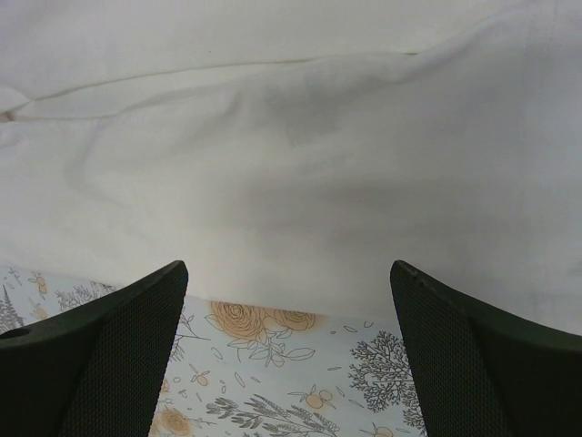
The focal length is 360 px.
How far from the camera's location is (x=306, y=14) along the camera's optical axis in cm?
16.2

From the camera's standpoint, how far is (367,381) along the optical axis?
8.36 inches

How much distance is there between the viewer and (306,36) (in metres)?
0.165

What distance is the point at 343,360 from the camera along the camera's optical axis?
0.214m

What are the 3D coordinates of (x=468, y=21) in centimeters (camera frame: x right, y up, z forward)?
(7.1, 8.0, 14.1)

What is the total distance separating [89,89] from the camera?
22.2 centimetres

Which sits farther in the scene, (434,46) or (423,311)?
(434,46)

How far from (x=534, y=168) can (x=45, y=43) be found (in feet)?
0.930

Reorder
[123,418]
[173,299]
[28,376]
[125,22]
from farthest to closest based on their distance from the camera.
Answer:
[125,22] → [173,299] → [123,418] → [28,376]

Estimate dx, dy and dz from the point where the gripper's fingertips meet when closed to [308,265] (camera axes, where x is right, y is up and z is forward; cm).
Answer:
(1.1, -0.5, 5.3)

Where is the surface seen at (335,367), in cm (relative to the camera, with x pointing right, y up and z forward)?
(2.7, -8.9, 21.8)

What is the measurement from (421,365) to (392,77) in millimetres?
118

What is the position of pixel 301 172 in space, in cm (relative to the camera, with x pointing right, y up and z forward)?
(0.5, 2.6, 18.7)

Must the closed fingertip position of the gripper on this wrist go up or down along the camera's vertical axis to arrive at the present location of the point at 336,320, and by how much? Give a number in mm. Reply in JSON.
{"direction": "down", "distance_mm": 38}

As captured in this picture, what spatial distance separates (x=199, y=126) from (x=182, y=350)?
166 mm

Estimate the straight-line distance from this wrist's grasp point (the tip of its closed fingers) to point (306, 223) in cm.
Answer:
5.0

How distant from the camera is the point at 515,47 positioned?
0.138 metres

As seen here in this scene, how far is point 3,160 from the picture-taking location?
0.275 m

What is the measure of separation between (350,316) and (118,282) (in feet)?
0.579

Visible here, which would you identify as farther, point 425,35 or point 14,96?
point 14,96

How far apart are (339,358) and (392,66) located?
162 mm

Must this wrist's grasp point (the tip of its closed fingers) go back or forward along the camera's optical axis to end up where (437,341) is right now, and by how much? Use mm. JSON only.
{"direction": "back", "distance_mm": 49}

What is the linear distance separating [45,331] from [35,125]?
0.235m

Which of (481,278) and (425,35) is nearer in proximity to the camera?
(425,35)

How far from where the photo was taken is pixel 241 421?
26.6 centimetres

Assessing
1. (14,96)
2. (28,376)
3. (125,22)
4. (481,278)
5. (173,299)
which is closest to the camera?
(28,376)

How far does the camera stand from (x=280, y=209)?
0.198 meters
